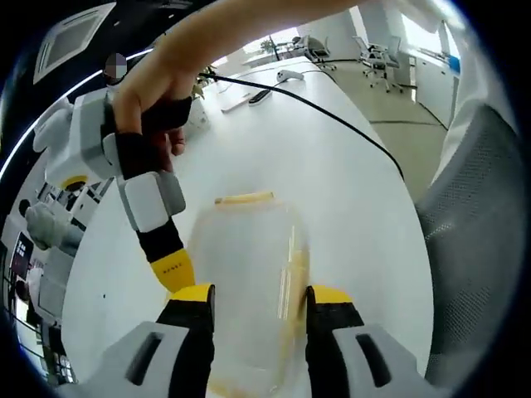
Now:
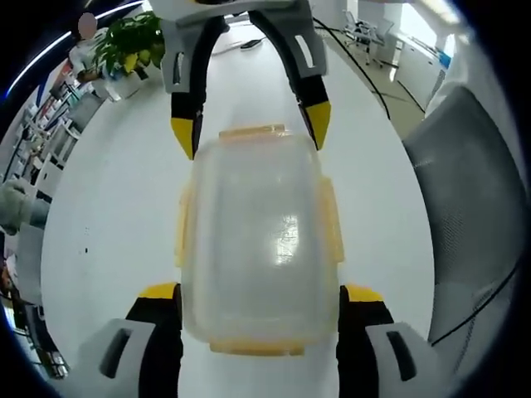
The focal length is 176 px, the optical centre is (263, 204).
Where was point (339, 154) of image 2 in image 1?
[329, 239]
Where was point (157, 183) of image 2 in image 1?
hidden
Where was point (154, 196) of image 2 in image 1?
hidden
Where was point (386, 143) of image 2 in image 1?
[394, 212]
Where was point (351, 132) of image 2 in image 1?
[349, 204]
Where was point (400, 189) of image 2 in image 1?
[402, 275]
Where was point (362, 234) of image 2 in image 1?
hidden
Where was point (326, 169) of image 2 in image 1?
[309, 260]
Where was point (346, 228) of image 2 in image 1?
hidden
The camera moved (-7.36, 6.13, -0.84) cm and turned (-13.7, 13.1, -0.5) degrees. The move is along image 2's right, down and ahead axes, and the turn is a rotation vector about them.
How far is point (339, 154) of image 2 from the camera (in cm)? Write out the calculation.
Same point in image 1: (329, 239)
Lens distortion: too large to triangulate
Depth by eye ≈ 21.7 cm
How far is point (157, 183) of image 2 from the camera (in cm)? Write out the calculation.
Same point in image 1: hidden, so can't triangulate
Depth by eye ≈ 23.7 cm
